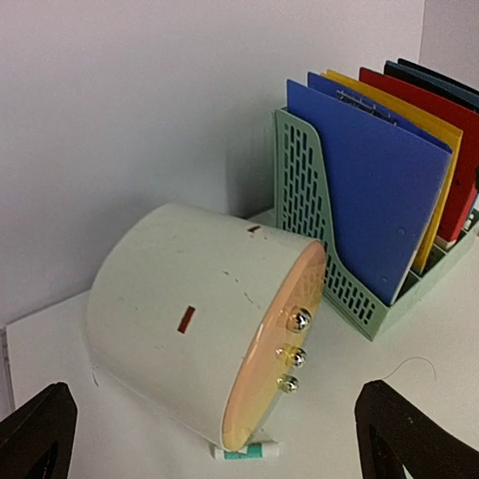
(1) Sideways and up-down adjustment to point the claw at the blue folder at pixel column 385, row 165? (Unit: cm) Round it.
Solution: Right by 19 cm, up by 1 cm
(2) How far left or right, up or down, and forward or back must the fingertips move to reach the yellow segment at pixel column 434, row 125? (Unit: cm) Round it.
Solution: Right by 23 cm, up by 7 cm, forward by 26 cm
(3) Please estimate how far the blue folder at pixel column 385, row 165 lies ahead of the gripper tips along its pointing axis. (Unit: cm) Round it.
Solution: 28 cm
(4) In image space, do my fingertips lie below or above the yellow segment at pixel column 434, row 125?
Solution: Below
